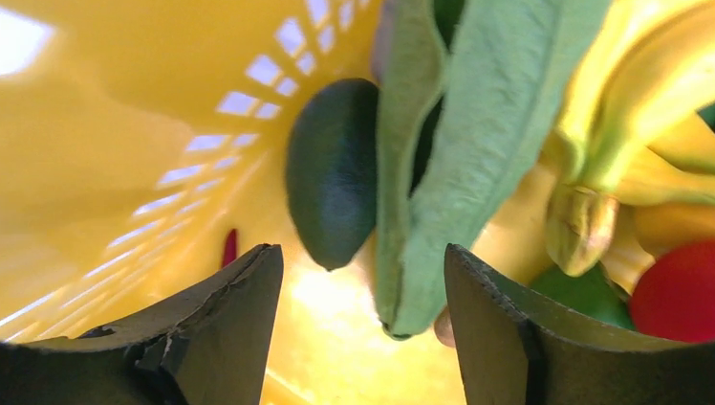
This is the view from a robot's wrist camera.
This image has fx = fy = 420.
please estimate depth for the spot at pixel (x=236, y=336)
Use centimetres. Approximately 10.1 centimetres.
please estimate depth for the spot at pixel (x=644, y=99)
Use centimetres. Approximately 16.1 centimetres.
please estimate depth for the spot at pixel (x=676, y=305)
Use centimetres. Approximately 18.5 centimetres.
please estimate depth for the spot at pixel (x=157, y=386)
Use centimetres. Approximately 6.4 centimetres.
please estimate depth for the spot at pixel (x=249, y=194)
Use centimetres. Approximately 23.4 centimetres.
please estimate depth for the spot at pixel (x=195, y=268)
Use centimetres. Approximately 23.7 centimetres.
